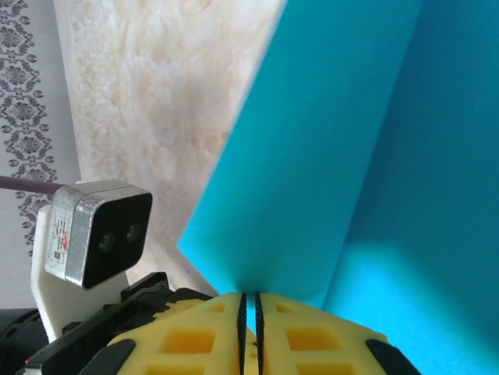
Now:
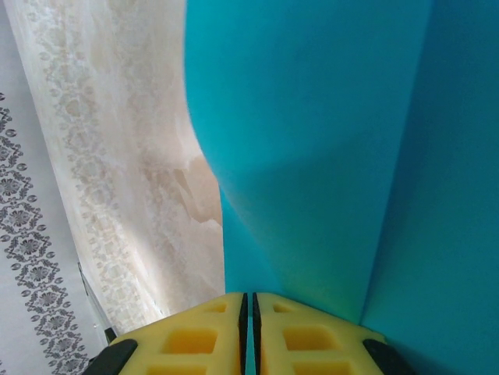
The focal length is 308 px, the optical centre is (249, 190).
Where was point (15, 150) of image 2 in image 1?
[46, 143]
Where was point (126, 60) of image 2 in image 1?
[189, 51]
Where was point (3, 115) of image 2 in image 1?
[40, 111]
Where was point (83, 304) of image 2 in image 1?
hidden
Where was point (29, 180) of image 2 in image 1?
[55, 172]
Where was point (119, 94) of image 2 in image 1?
[176, 80]
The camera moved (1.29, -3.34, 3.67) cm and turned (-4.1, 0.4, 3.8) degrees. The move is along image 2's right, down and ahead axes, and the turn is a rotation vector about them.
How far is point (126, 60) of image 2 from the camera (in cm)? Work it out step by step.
In image 1: (189, 51)
Lens distortion: small
Corrected for the turn = (189, 51) rotated by (4.1, -0.4, -3.8) degrees = (174, 28)
Disparity in x = 174 - 126 = 48 px
Pixels from centre = 174 - 249 = -75 px
Depth = (focal length · move right - pixels from centre · move ahead) / disparity = (308 · 1.29 - (-75) · 3.67) / 48 = (397.32 - (-275.25)) / 48 = 672.57 / 48 = 14.0 cm
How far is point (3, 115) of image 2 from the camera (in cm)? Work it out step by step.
In image 1: (40, 111)
Lens distortion: small
Corrected for the turn = (40, 111) rotated by (4.1, -0.4, -3.8) degrees = (27, 101)
Disparity in x = 27 - 3 = 24 px
Pixels from centre = 27 - 249 = -222 px
Depth = (focal length · move right - pixels from centre · move ahead) / disparity = (308 · 1.29 - (-222) · 3.67) / 24 = (397.32 - (-814.74)) / 24 = 1212.06 / 24 = 50.5 cm
